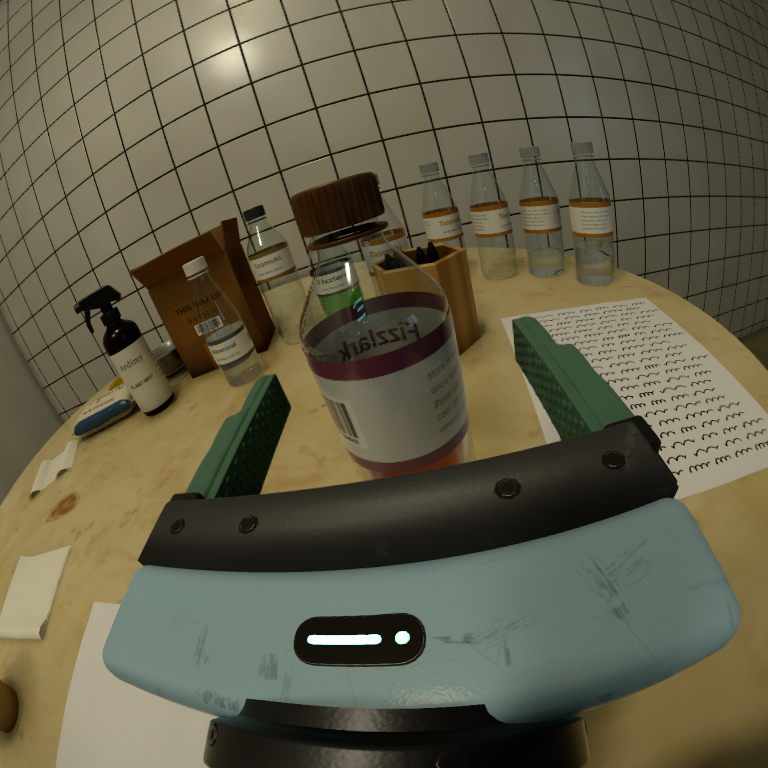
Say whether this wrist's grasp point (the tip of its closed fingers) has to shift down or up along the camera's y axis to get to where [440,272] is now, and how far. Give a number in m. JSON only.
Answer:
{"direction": "up", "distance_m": 0.098}

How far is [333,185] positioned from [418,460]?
10.5cm

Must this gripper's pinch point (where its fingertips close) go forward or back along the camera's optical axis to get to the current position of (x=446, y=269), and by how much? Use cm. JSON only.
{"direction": "forward", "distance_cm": 17.6}

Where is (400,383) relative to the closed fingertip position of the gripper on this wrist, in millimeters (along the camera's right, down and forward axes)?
(1, 8, -32)

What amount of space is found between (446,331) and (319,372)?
0.048 m

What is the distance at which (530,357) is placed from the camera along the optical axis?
123 millimetres

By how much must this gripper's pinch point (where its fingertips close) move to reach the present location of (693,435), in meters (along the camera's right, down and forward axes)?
(0.226, 0.046, 0.039)

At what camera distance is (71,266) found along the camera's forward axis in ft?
2.731

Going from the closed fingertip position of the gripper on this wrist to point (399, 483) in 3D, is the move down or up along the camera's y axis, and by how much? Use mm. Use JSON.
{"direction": "down", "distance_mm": 27}

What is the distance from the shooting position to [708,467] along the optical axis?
0.166 metres

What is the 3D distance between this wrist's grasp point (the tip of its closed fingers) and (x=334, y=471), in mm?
155

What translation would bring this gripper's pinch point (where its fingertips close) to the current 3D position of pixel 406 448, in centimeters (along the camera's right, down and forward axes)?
(0.4, 3.3, -1.7)

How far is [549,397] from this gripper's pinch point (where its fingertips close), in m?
0.068

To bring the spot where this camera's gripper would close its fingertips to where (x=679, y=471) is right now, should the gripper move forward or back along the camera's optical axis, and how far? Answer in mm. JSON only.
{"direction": "forward", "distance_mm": 23}

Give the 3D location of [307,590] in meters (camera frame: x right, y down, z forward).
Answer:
(-0.012, 0.033, 0.049)

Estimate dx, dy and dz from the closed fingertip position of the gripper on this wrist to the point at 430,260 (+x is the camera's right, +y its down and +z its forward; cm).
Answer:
(4.7, -13.0, 22.6)

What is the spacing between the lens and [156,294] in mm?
467

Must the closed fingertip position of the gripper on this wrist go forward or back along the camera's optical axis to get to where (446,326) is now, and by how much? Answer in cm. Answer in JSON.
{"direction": "back", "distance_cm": 2.8}

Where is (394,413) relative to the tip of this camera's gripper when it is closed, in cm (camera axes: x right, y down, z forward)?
(-0.1, 1.8, -2.6)

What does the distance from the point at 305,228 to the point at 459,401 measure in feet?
0.289
